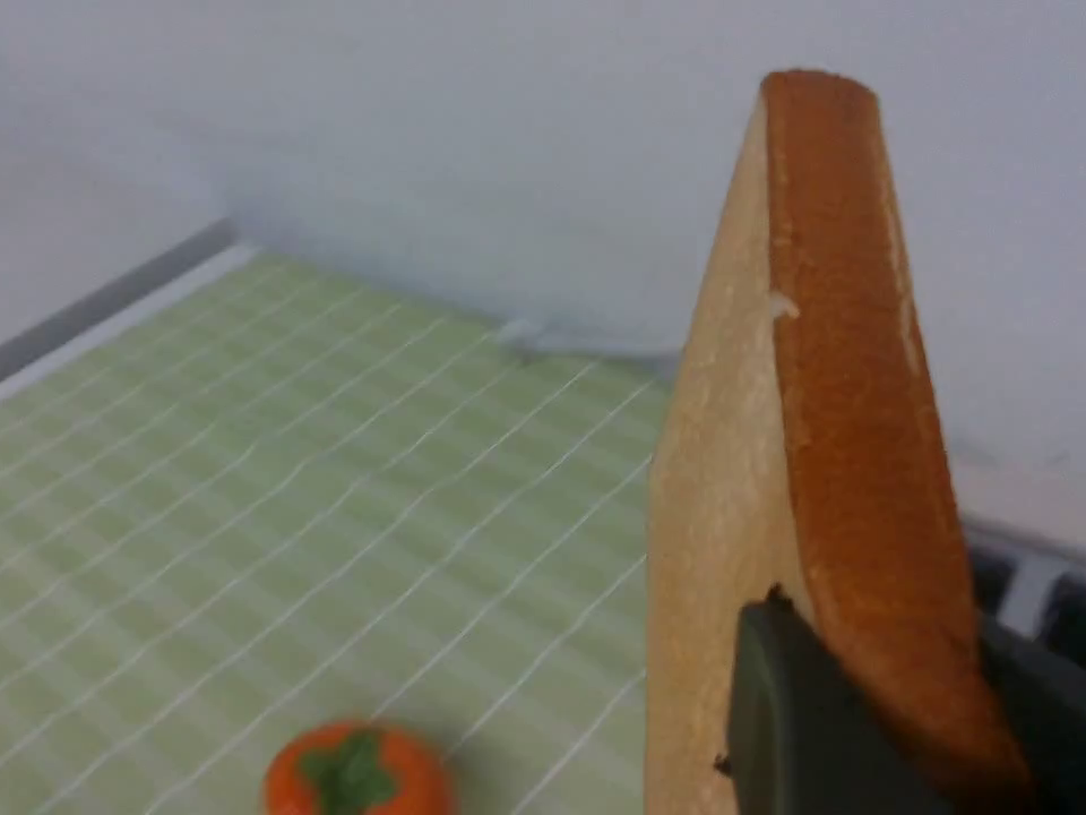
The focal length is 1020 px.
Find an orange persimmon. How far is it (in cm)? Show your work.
Pixel: (358, 768)
Endpoints: (269, 768), (444, 768)
Span in pixels = 444 − 269 = 175 px
Real span ≈ 8.8 cm
Depth = focal length × real span / span in pixels = 1020 × 8.8 / 175 = 51.3 cm
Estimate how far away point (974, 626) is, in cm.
9.9
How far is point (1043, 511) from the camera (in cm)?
57.0
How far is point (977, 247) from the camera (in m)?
0.569
